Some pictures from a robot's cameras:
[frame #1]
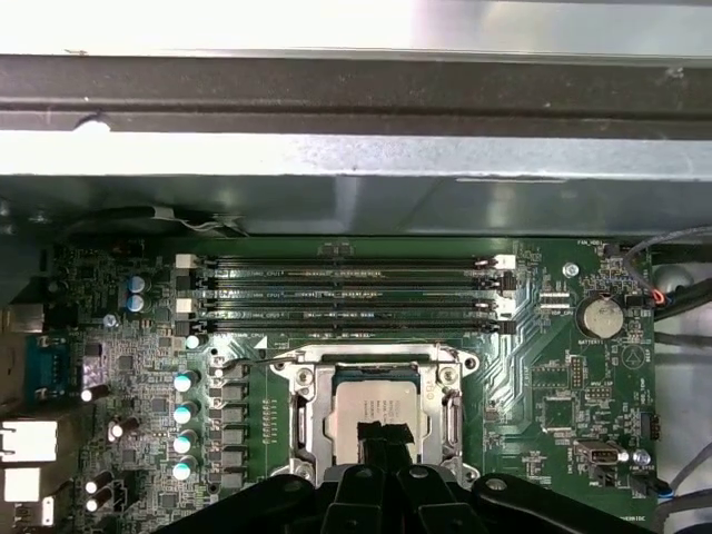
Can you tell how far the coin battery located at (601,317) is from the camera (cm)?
Around 21.6 centimetres

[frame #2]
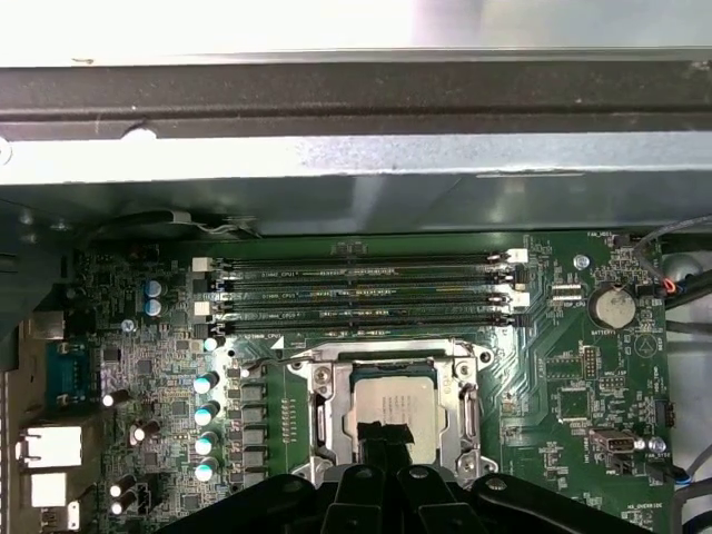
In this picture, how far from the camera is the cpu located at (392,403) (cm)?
Around 21.0 centimetres

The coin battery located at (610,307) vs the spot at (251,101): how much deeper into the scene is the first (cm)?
Around 14.8 centimetres

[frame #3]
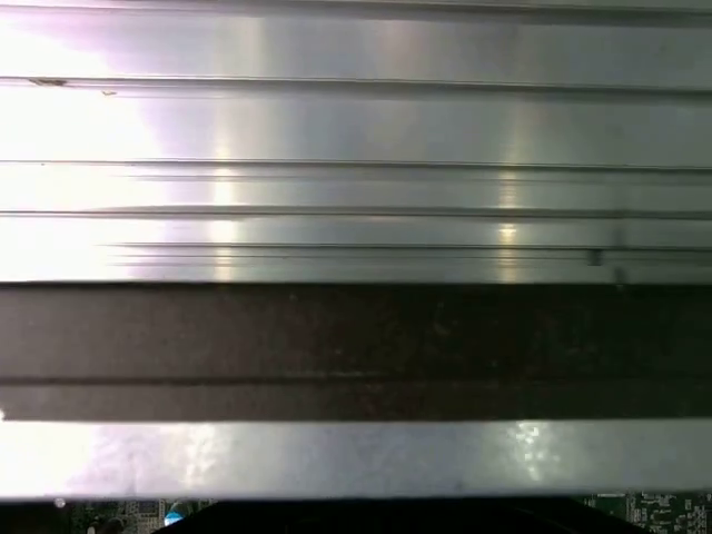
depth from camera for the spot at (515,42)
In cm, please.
Around 21.8 centimetres

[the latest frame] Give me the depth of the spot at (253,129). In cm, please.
Around 21.3 centimetres

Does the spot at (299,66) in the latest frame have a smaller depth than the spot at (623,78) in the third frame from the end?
No

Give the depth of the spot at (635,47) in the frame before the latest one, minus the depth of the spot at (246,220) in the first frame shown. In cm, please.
6.5 centimetres

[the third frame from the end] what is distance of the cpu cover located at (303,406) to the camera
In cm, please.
Around 21.1 centimetres

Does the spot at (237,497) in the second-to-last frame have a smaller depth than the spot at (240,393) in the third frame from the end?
Yes

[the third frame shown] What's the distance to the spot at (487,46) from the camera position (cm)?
Around 21.7 centimetres

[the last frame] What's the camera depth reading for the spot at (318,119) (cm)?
Around 21.5 centimetres

